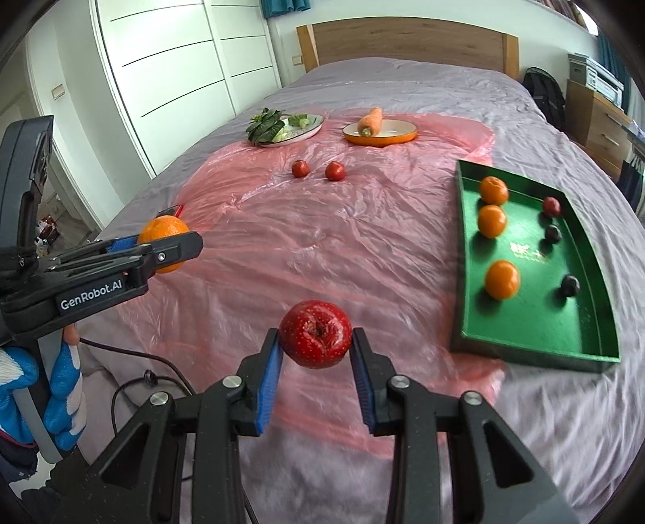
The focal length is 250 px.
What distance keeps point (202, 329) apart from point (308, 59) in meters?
1.980

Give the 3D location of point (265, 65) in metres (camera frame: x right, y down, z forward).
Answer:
(-0.372, -1.572, 1.394)

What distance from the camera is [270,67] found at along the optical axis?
1.442m

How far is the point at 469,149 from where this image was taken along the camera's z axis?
37.3 cm

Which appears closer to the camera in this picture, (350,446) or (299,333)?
(299,333)

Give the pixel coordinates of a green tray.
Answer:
(525,331)

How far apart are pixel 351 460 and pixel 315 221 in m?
0.268

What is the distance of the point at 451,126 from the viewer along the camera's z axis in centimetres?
42.4

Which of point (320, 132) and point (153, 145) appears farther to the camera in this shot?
point (153, 145)

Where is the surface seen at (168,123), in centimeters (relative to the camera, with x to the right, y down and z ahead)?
(-71.3, -71.5, 90.2)

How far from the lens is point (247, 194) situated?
1.299 ft

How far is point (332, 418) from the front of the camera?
0.164 m

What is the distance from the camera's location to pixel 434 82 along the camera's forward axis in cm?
85.0

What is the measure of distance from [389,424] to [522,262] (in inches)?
10.84

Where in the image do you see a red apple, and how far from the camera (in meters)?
[315,339], 0.097 meters

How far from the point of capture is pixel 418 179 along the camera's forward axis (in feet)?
1.092

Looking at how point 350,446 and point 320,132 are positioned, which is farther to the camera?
point 320,132

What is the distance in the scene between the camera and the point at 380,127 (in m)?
0.471

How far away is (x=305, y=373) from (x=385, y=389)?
0.439ft
